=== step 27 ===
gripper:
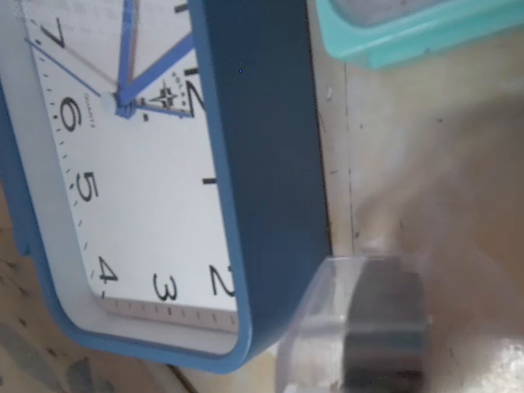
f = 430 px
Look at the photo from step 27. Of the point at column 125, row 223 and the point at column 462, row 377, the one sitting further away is the point at column 125, row 223.
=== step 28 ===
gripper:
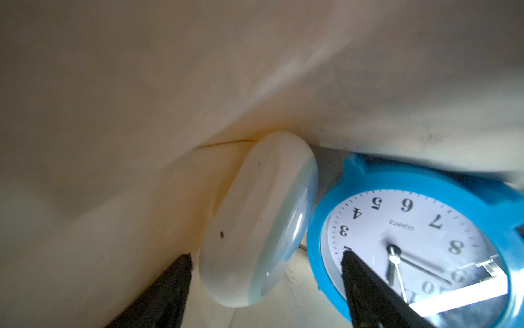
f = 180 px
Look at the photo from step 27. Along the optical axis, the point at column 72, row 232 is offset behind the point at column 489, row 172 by 2.6 in.
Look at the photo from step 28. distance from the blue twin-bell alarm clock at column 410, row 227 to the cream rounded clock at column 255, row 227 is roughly 3.6 in
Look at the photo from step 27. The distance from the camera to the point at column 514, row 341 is 4.2 in.
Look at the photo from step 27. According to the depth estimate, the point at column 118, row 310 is 6.6 in from the camera.
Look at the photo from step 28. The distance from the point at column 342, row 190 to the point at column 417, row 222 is 1.7 in.
